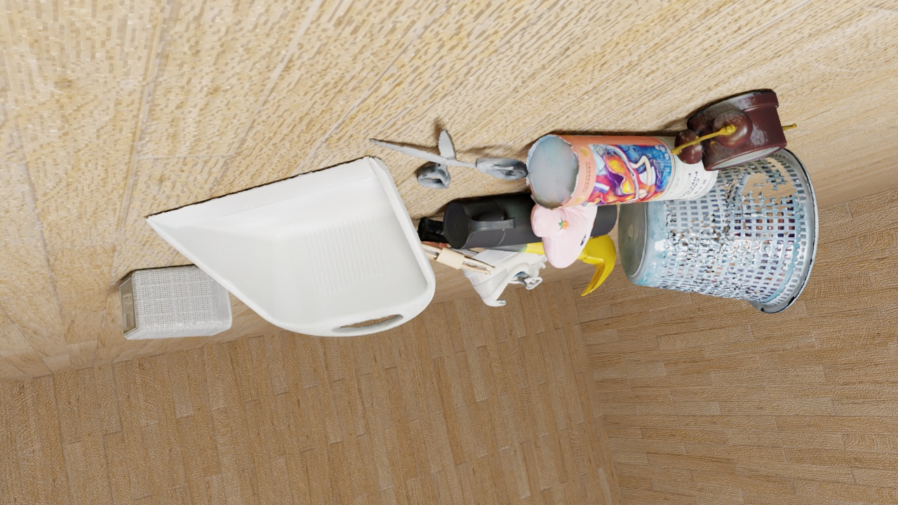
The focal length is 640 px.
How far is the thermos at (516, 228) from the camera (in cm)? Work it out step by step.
Edge pixels: (443, 227), (617, 208)
Physical size parallel to the image plane ≈ 22.6 cm
Size in the image = √((617 - 443)² + (227 - 208)²) = 175 px
Depth = focal length × physical size / size in the image = 640 × 22.6 / 175 = 82.7 cm
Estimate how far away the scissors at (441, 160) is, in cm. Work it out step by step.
Edge pixels: (371, 139), (526, 176)
Physical size parallel to the image plane ≈ 13.8 cm
Size in the image = √((526 - 371)² + (176 - 139)²) = 159 px
Depth = focal length × physical size / size in the image = 640 × 13.8 / 159 = 55.5 cm
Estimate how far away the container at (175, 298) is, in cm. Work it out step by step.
Edge pixels: (121, 306), (229, 298)
Physical size parallel to the image plane ≈ 14.2 cm
Size in the image = √((229 - 121)² + (306 - 298)²) = 108 px
Depth = focal length × physical size / size in the image = 640 × 14.2 / 108 = 84.1 cm
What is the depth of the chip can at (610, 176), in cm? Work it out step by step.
Edge pixels: (527, 171), (718, 171)
Physical size parallel to the image plane ≈ 19.0 cm
Size in the image = 718 - 527 = 191 px
Depth = focal length × physical size / size in the image = 640 × 19.0 / 191 = 63.7 cm
